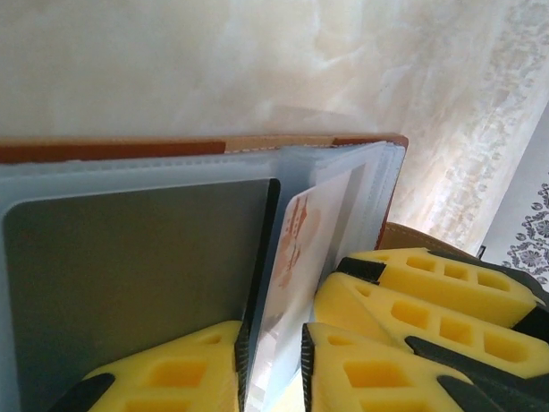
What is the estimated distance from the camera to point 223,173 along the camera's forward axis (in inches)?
2.88

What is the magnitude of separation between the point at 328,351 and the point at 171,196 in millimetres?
44

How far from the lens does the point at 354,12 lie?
0.302 feet

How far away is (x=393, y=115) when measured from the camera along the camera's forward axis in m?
0.13

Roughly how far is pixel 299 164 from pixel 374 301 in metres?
0.05

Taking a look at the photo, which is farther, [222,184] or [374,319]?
[374,319]

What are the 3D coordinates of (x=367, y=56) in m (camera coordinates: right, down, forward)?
(0.028, -0.044, 0.105)

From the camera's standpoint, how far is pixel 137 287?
6.5cm

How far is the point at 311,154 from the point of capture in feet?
0.30

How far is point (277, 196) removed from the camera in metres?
0.09

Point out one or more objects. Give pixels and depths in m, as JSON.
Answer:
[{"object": "grey card", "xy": [126, 278], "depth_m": 0.062}]

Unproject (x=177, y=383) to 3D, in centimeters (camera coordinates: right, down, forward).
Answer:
(-2.0, 3.6, 7.0)

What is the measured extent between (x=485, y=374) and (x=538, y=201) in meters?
0.61

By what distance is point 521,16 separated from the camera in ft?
0.69

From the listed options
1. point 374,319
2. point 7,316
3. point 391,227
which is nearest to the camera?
point 7,316

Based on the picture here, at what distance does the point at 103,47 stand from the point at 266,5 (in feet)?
0.11

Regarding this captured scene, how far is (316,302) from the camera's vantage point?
12.0cm

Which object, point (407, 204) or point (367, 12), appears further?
point (407, 204)
